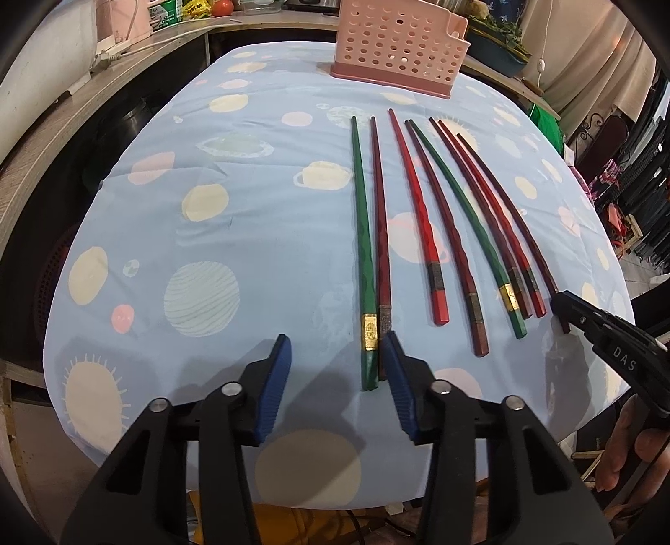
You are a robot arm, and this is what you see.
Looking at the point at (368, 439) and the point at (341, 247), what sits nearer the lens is the point at (368, 439).
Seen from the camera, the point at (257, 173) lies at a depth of 175 mm.
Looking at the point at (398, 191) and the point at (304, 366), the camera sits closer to the point at (304, 366).
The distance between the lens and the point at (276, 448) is 101 mm.
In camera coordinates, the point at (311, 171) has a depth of 182 mm.
